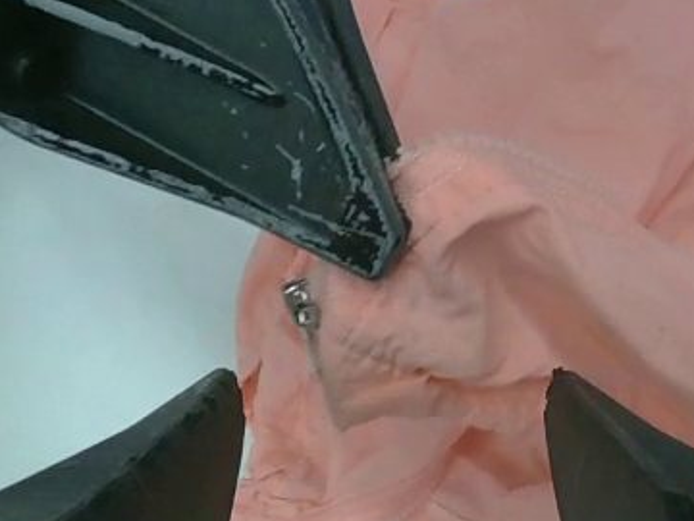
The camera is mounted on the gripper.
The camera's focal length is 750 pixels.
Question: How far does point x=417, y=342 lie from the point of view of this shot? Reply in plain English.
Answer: The range from the camera to point x=417, y=342 is 14.5 cm.

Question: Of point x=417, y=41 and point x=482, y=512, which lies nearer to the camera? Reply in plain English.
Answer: Of point x=417, y=41 and point x=482, y=512, nearest the camera position is point x=482, y=512.

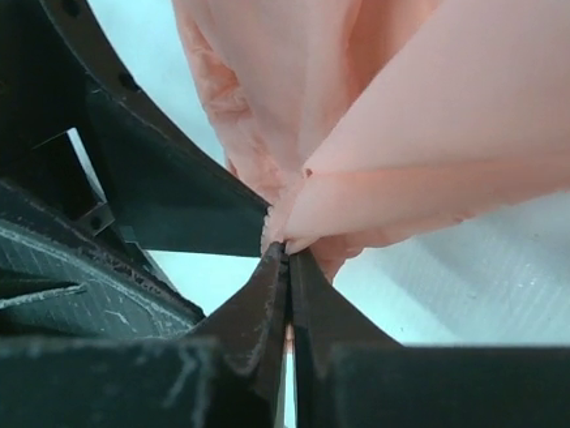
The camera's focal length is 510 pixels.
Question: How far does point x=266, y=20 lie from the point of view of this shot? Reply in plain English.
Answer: The range from the camera to point x=266, y=20 is 22.0 cm.

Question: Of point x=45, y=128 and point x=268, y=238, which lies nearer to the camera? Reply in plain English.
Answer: Of point x=45, y=128 and point x=268, y=238, nearest the camera position is point x=268, y=238.

